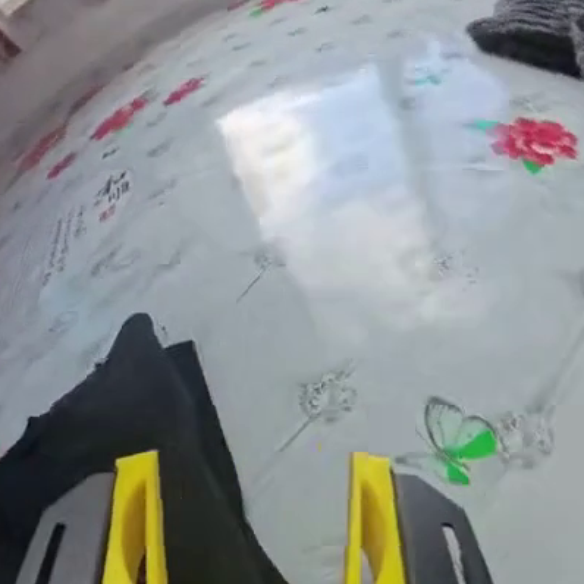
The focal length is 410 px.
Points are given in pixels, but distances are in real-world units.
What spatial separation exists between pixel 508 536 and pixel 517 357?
0.334 feet

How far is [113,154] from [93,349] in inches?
17.87

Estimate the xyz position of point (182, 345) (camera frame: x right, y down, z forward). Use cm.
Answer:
(-8.7, 4.0, 32.6)

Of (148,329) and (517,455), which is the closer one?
(517,455)

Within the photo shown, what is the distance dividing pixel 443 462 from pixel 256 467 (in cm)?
11.3

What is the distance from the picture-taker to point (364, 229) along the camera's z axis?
1.100 feet

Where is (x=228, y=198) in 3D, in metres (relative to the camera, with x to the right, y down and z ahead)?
(-0.063, -0.099, 0.440)

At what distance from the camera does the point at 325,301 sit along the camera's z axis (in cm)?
30.3

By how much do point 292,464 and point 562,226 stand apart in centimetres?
25.2

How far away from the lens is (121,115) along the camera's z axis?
83.9cm

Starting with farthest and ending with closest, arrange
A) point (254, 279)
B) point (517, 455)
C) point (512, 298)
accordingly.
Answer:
point (254, 279)
point (512, 298)
point (517, 455)

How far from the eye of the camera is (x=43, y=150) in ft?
3.338

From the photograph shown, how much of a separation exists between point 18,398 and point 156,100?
0.631 metres

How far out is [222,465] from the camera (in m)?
0.243

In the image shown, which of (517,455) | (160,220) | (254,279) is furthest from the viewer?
(160,220)

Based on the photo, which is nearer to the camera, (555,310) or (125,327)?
(555,310)

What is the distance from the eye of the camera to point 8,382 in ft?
1.426

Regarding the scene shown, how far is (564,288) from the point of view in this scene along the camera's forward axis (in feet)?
0.802

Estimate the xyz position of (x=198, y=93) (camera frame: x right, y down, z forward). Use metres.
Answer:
(-0.143, -0.353, 0.702)

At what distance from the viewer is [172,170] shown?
54.4cm

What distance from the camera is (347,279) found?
0.309 metres

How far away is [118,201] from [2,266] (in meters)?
0.316

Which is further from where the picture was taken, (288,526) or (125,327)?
(125,327)
